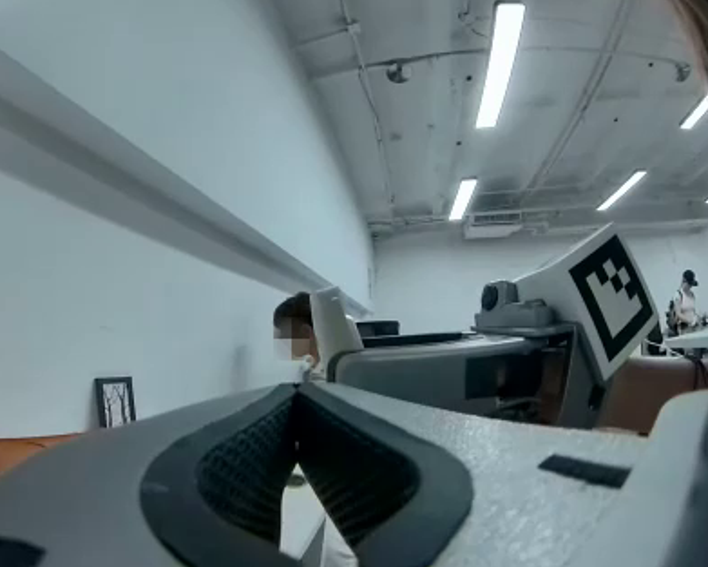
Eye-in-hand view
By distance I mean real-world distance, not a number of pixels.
The straight-line distance between the point at column 513, row 44 and the point at column 497, row 375 is 92.7 inches.
The picture puts the point at column 469, row 285 at a depth of 192.3 inches.
The depth of the point at column 227, row 0 is 30.0 inches.
